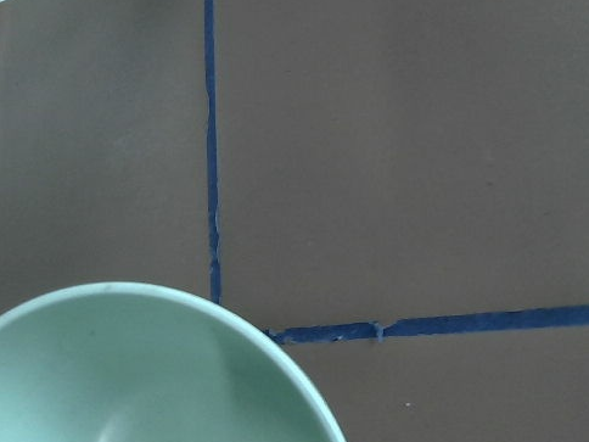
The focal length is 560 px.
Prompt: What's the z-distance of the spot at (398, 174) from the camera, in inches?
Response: 13.5 in

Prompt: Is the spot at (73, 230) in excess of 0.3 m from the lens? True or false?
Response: true

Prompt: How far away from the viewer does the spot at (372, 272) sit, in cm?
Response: 34.1 cm

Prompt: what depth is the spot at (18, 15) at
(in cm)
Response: 64.1 cm

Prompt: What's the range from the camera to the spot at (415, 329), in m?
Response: 0.320 m

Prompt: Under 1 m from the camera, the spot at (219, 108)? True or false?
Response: true

